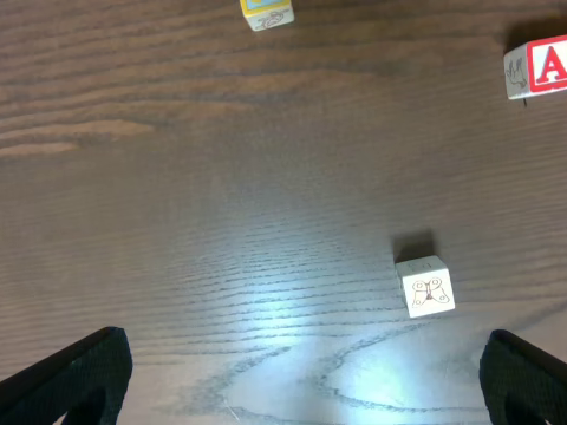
Find the true width of the block near (423, 272). (Unit: millimetres)
Answer: 30 mm.
